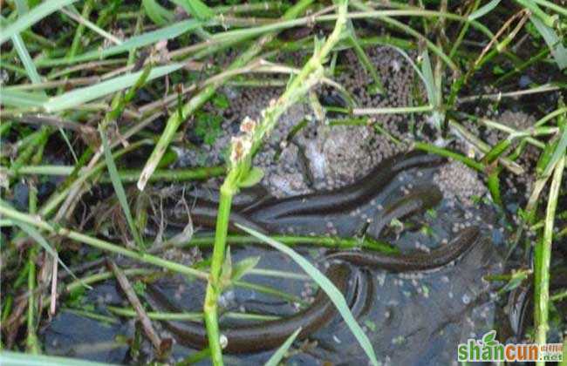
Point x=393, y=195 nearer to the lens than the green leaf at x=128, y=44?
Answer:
no
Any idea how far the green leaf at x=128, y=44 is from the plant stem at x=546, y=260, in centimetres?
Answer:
35.5 centimeters
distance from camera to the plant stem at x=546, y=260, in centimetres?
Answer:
88.1 centimeters
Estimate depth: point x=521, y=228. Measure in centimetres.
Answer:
94.6 centimeters
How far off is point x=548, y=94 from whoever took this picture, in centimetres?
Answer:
100.5 centimeters
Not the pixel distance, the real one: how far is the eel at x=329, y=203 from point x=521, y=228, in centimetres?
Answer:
15.9 centimeters
